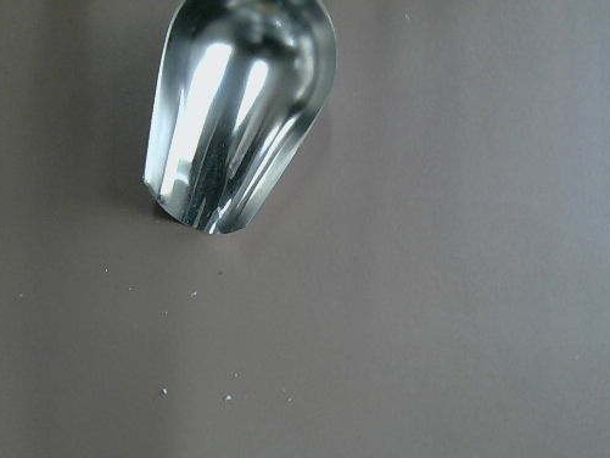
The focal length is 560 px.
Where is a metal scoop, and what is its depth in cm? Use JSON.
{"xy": [248, 66], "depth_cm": 33.0}
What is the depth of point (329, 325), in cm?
35.5
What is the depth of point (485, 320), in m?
0.359
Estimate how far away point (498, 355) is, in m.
0.359
